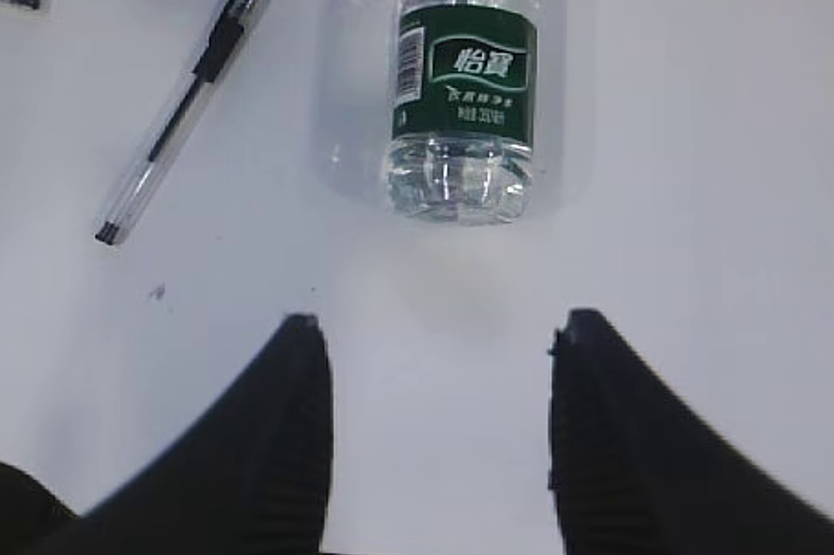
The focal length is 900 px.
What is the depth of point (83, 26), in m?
0.412
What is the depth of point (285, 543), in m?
0.088
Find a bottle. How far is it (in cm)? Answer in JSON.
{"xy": [466, 43], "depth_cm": 35.9}
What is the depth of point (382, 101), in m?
0.413
